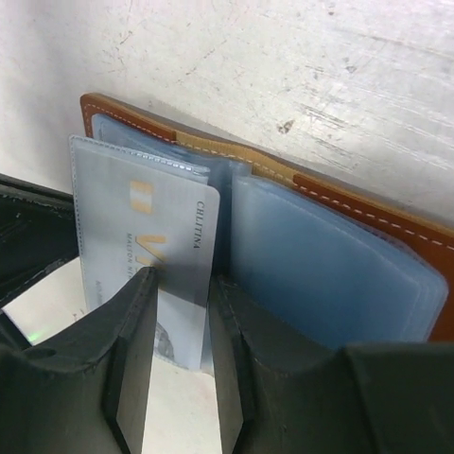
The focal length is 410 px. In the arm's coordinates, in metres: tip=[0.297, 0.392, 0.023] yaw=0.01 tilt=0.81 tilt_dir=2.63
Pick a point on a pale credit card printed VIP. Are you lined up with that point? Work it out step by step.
Pale credit card printed VIP: at (148, 212)
Where the gripper would land, going straight down: (182, 276)
Error right in the image ≈ -0.010 m
Error up in the image ≈ 0.025 m
Image right, in the arm's axes = (cos(yaw), sin(yaw)) = (cos(0.01), sin(0.01)) = (1.000, 0.010)
Image up, in the arm's axes = (-sin(yaw), cos(yaw)) = (-0.010, 1.000)
Move = error right × image right + error up × image up = -0.010 × (1.000, 0.010) + 0.025 × (-0.010, 1.000) = (-0.010, 0.025) m
Goal = tip + move = (0.297, 0.392) + (-0.010, 0.025) = (0.287, 0.417) m
Length of the move = √((-0.010)² + 0.025²) = 0.027 m
Lined up (within 0.02 m)? 0.027 ≥ 0.02, so no
